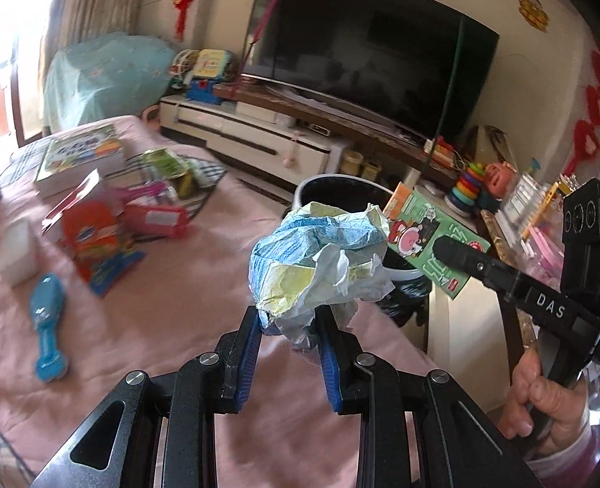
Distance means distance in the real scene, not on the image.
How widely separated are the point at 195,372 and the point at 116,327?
0.472 ft

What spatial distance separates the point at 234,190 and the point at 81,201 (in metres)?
0.19

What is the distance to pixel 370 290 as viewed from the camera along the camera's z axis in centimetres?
9.8

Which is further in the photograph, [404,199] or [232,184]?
[232,184]

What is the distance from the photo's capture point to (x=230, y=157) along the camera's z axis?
128.5 centimetres

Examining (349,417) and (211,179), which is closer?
(349,417)

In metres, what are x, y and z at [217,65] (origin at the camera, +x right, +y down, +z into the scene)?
(-0.462, -1.040, 1.127)

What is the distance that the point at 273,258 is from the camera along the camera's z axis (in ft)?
0.33

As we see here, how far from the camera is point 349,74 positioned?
1004 millimetres

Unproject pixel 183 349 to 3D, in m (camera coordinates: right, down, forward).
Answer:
(-0.086, 0.079, 0.161)

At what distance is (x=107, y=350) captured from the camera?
0.14m

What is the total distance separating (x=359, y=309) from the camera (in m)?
0.23

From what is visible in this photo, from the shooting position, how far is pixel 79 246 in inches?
6.18

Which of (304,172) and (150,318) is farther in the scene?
(304,172)

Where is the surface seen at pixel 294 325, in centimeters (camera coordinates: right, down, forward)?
(-0.2, 3.3, 9.8)

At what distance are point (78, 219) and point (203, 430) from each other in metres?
0.22

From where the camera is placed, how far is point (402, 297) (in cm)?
25.7

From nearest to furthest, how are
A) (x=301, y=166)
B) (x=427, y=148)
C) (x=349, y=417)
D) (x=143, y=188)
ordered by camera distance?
(x=349, y=417) → (x=143, y=188) → (x=427, y=148) → (x=301, y=166)

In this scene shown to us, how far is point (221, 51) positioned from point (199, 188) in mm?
1361

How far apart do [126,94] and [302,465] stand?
1.73 m

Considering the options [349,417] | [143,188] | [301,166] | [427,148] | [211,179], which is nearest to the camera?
[349,417]

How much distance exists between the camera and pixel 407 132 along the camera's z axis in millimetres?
1081

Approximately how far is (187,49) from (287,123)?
1.06 meters
